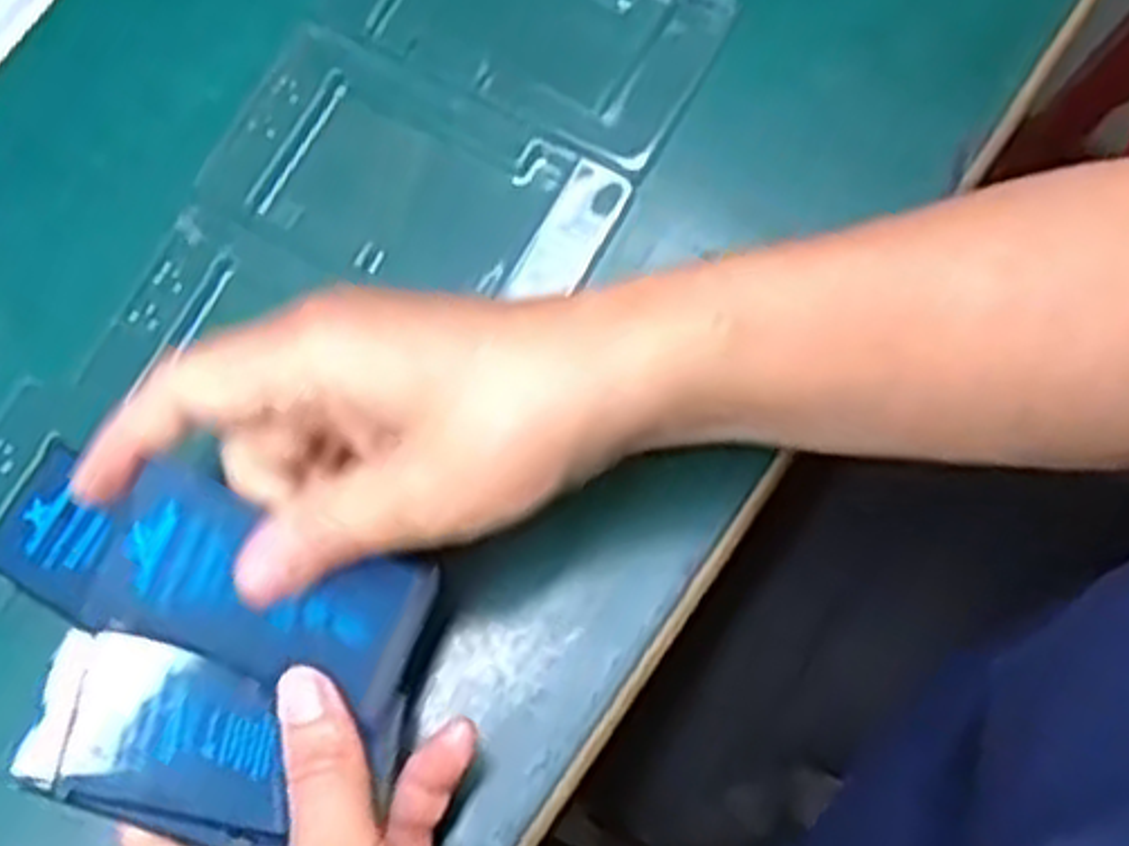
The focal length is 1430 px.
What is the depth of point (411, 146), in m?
0.467
